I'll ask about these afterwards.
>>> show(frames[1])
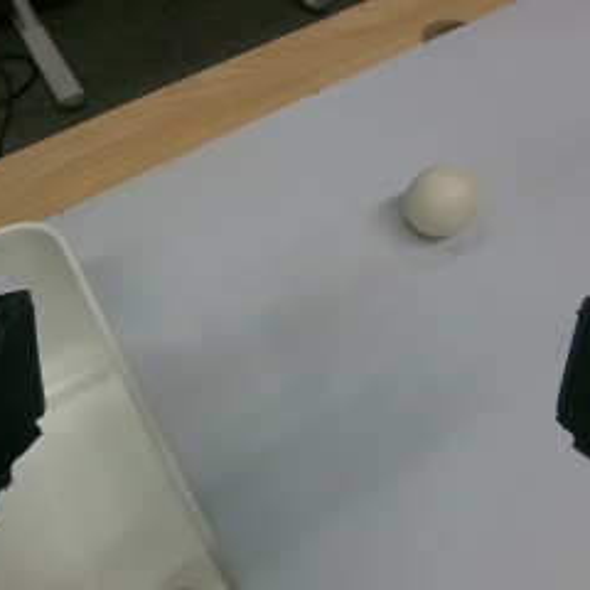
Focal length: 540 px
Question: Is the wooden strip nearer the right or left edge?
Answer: left

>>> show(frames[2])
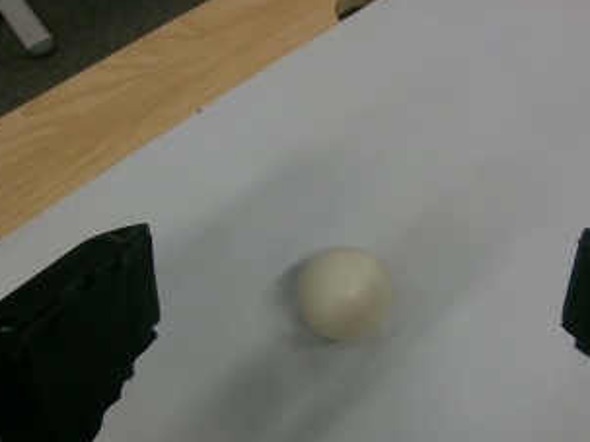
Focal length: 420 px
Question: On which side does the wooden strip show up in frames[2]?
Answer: left

